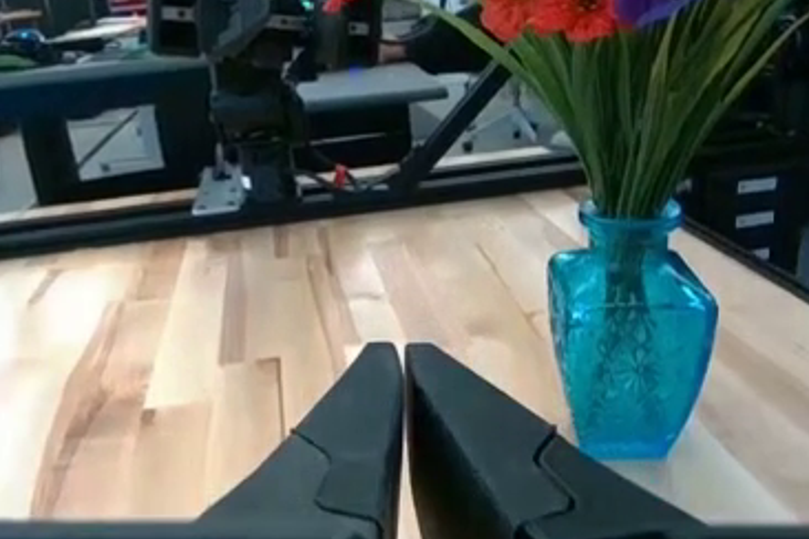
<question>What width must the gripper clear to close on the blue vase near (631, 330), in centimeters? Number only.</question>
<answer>7.6</answer>
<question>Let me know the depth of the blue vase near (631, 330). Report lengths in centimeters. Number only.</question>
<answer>33.2</answer>
